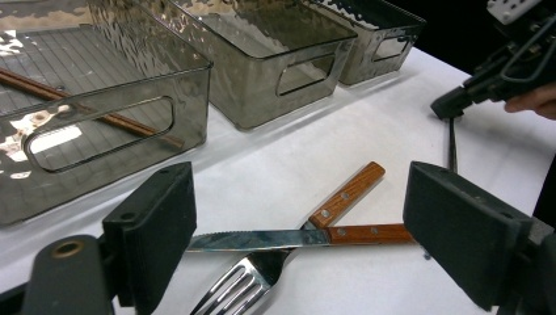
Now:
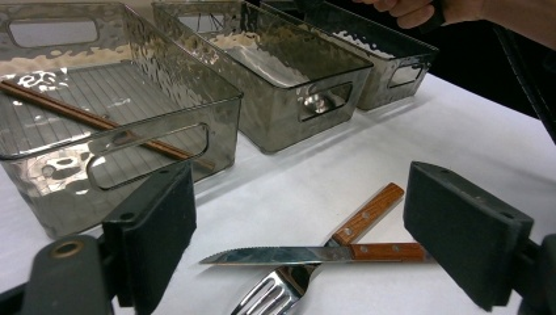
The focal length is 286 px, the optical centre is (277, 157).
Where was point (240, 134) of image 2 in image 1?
[214, 109]
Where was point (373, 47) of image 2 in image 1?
[358, 18]
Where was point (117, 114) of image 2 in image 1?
[74, 86]
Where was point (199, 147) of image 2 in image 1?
[167, 123]
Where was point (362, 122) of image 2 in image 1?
[344, 98]
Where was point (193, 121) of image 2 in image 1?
[157, 93]
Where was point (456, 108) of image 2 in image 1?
[441, 84]
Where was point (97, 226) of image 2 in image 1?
[47, 213]
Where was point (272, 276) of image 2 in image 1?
[243, 263]
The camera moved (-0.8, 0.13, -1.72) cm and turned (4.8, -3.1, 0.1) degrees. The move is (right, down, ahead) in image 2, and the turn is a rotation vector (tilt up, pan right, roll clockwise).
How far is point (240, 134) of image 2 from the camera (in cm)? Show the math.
In image 1: (214, 109)
Lens distortion: small
With the camera's turn undone = (214, 109) rotated by (-4.8, 3.1, -0.1) degrees = (231, 134)
Disparity in x = 231 - 240 = -9 px, too small to triangulate
Estimated depth ≈ 31.2 cm
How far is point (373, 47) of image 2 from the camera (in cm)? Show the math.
In image 1: (358, 18)
Lens distortion: small
With the camera's turn undone = (358, 18) rotated by (-4.8, 3.1, -0.1) degrees = (371, 44)
Disparity in y = 44 - 47 = -3 px, too small to triangulate
Estimated depth ≈ 50.8 cm
